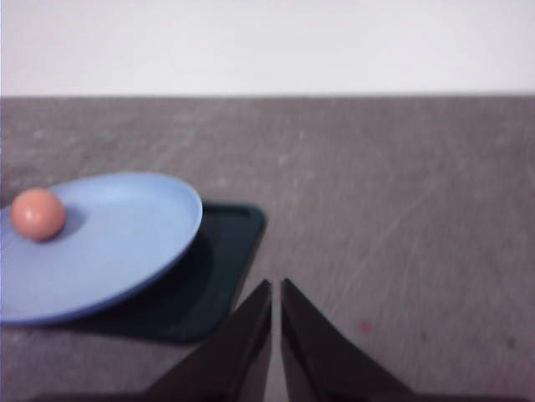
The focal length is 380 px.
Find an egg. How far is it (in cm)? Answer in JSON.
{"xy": [38, 211], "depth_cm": 32.3}
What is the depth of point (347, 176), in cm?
43.0
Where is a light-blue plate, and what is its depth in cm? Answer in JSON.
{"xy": [132, 222], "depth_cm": 35.9}
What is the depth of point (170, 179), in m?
0.38
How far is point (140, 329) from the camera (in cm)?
25.7
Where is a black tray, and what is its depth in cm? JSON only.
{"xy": [185, 306], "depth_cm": 27.4}
